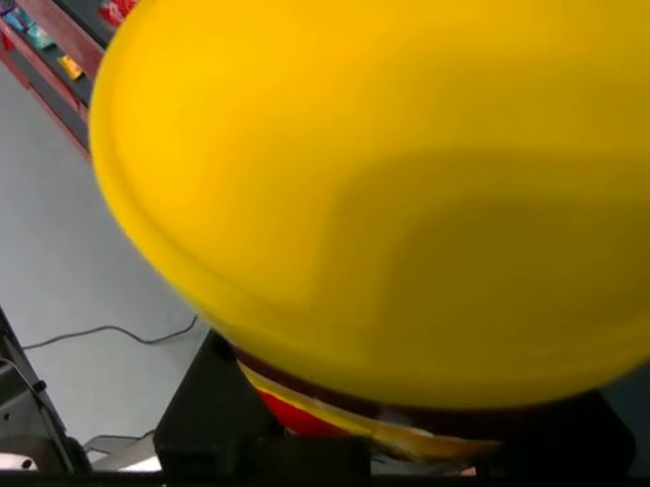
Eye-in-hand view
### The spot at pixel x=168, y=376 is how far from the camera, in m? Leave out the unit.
1.19

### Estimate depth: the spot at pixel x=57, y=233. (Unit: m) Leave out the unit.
1.45

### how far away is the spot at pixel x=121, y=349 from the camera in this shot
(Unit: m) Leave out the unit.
1.25

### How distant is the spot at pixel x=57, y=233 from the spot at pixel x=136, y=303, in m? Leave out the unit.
0.40

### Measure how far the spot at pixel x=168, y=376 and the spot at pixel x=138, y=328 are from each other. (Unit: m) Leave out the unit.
0.18

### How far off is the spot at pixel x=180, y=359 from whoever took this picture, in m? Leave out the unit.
1.21

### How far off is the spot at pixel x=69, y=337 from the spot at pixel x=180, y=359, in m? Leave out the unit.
0.35

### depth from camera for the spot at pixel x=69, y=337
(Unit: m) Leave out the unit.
1.28

